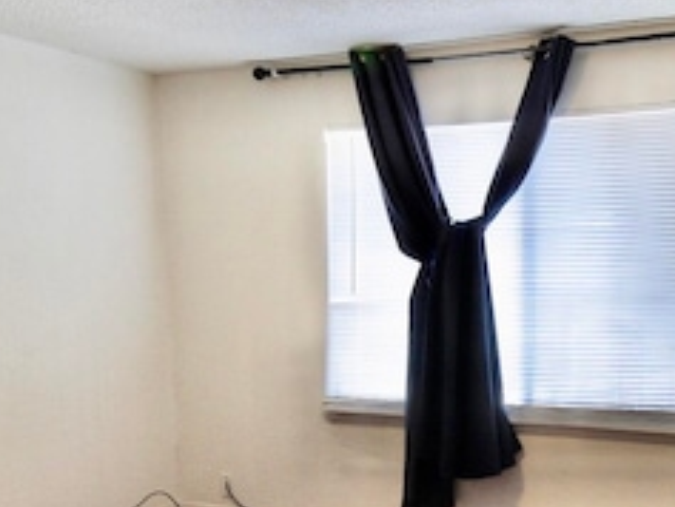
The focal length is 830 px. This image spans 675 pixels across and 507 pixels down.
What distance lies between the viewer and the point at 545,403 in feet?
11.2

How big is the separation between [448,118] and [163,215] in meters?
1.66

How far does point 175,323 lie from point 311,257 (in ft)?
3.01

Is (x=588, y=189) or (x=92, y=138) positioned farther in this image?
(x=92, y=138)

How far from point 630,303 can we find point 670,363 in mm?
291

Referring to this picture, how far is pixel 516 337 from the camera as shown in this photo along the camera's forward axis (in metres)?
3.48

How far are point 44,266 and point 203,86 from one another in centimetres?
118

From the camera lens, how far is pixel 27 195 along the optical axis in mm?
3936

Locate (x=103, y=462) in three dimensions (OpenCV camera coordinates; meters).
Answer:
(-1.08, 1.02, 4.20)

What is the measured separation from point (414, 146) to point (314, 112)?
67 centimetres

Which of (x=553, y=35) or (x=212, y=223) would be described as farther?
(x=212, y=223)

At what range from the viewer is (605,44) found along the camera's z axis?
331 centimetres

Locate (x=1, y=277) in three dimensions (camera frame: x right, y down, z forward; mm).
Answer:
(-1356, 126, 3828)

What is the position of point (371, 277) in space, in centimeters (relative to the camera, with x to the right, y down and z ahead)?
(18, 12, 392)

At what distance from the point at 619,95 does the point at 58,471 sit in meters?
2.97

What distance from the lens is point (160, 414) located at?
14.8ft

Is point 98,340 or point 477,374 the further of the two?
point 98,340

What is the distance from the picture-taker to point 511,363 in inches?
137

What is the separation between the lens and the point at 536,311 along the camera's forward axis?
344cm

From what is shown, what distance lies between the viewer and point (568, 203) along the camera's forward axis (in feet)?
11.0

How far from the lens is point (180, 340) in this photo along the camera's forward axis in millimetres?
4560
